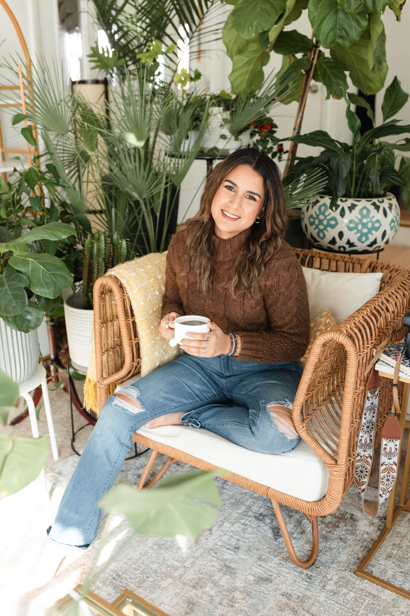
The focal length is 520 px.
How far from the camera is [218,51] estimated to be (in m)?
4.13

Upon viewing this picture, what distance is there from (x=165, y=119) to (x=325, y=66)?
742 mm

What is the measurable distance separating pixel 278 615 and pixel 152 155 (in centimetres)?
173

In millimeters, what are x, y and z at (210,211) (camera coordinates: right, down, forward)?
(16, -289, 1546)

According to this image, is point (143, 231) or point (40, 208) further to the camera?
point (143, 231)

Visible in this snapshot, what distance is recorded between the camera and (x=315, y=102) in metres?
4.31

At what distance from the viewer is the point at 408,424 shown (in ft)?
5.74

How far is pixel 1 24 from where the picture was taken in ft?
7.22

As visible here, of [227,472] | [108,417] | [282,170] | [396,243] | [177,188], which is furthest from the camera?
[282,170]

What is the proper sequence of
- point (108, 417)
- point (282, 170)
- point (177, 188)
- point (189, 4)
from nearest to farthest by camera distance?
point (108, 417), point (177, 188), point (189, 4), point (282, 170)

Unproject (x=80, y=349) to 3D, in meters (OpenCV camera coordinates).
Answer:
(-0.43, 0.14, 1.78)

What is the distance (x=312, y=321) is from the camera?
5.26 feet

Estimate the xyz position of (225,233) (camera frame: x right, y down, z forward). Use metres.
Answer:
(0.06, -0.22, 1.53)

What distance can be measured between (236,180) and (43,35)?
1.55 meters

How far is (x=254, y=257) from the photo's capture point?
4.81ft

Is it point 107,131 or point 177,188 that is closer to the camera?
point 107,131

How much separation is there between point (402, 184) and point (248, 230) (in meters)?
0.82

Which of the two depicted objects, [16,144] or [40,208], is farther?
[16,144]

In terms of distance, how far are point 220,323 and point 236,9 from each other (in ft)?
3.81

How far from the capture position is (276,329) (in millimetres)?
1444

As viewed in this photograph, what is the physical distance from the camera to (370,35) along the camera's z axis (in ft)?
6.30

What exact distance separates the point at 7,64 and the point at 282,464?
1.99 m

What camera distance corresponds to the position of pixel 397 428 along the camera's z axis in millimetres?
1279
